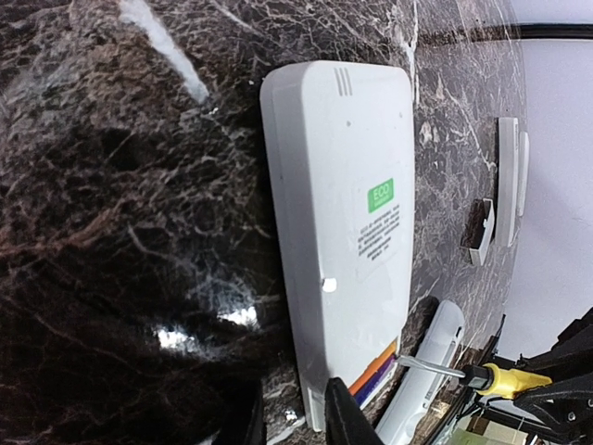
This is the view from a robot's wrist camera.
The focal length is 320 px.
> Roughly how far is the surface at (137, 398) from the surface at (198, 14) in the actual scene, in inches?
Looks like 3.8in.
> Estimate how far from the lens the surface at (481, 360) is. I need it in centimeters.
Roughly 47.9cm.
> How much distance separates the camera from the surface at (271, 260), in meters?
0.091m.
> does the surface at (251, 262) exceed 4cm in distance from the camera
yes
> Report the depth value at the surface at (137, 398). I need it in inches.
About 2.6in from the camera.
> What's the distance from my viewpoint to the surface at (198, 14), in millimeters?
Its depth is about 63mm.
